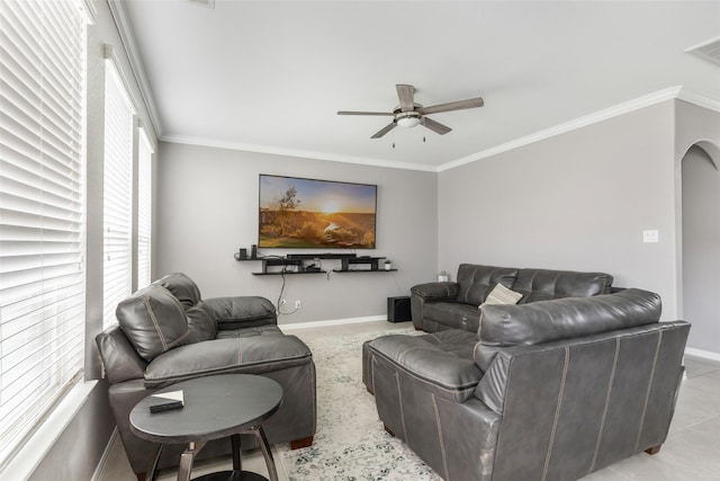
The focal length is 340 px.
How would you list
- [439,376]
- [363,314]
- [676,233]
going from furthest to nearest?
[363,314] > [676,233] > [439,376]

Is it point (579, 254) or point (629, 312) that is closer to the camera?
point (629, 312)

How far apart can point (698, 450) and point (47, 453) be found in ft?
10.5

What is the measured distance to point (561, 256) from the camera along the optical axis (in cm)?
399

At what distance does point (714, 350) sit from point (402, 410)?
3989 mm

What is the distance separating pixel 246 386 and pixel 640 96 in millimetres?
4057

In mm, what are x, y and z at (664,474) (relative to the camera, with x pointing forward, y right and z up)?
(1779, 1587, -1220)

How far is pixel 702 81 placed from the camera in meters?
2.92

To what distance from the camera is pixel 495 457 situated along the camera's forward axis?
52.4 inches

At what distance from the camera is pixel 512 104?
3371 millimetres

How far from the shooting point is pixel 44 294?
123 cm

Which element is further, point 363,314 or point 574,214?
point 363,314

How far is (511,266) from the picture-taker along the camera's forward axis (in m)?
4.64

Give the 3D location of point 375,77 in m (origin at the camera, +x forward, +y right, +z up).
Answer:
(2.82, 0.13, 1.35)

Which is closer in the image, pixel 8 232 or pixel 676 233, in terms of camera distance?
pixel 8 232

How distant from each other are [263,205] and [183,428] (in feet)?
12.6

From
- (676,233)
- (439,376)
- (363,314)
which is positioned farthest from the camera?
(363,314)

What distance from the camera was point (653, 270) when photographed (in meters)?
3.18

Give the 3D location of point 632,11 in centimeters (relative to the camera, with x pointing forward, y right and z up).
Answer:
(205, 164, 138)

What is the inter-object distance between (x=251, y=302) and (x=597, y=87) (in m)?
3.71

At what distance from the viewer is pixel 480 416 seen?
1.34 meters

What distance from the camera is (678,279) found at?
3.04 metres

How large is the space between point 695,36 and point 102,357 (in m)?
4.06
